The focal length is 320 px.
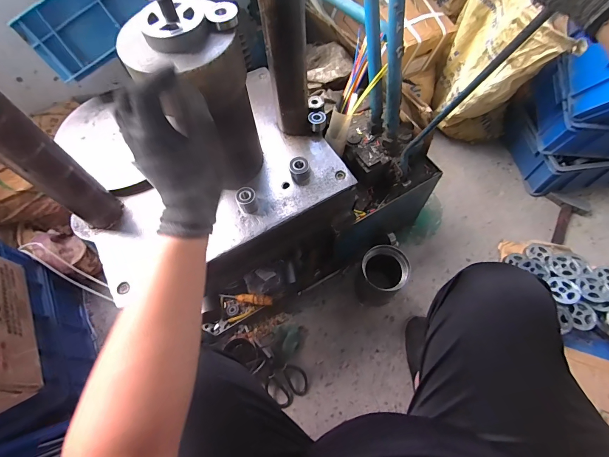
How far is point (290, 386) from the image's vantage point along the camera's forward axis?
0.846m

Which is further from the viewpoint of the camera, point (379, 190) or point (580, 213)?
point (580, 213)

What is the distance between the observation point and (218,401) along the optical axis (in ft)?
1.432

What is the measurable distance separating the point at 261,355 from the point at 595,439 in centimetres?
62.9

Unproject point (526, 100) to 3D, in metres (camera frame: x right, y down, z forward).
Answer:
(0.756, -0.434, 1.090)

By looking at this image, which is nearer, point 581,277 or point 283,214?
point 283,214

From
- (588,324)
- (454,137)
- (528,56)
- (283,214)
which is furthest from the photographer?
(454,137)

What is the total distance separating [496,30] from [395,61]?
49.6 cm

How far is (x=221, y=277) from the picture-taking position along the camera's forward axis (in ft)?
3.104

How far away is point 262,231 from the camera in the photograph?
0.559 meters

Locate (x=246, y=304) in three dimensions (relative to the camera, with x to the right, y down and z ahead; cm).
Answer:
(-17.1, 22.6, 95.1)

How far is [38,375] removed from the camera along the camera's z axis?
0.604 metres

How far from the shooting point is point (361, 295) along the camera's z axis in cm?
95.4

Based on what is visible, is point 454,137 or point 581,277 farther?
point 454,137

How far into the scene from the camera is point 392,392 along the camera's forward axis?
2.796ft

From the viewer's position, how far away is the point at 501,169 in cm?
114.7

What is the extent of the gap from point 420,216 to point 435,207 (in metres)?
0.069

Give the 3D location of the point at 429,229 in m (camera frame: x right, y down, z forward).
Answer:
(0.405, 0.003, 1.039)

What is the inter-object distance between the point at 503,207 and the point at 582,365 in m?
0.499

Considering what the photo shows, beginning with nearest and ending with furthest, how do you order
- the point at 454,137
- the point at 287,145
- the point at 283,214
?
the point at 283,214 < the point at 287,145 < the point at 454,137

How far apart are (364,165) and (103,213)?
525mm

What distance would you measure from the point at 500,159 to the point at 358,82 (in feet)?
2.612

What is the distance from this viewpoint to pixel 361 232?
3.068 ft
